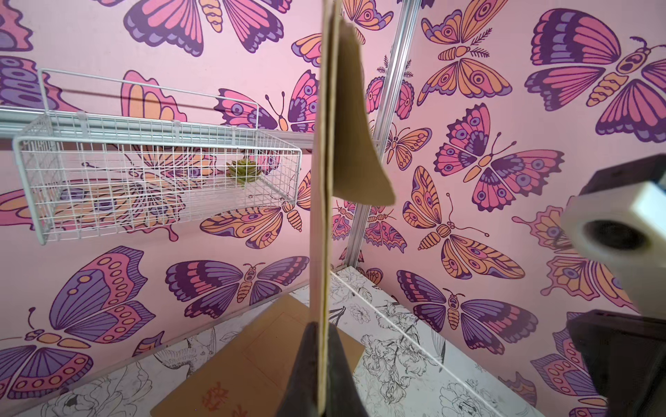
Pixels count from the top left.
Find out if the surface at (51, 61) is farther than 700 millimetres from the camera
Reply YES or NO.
NO
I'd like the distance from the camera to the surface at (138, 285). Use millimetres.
422
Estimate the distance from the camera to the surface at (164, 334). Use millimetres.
483
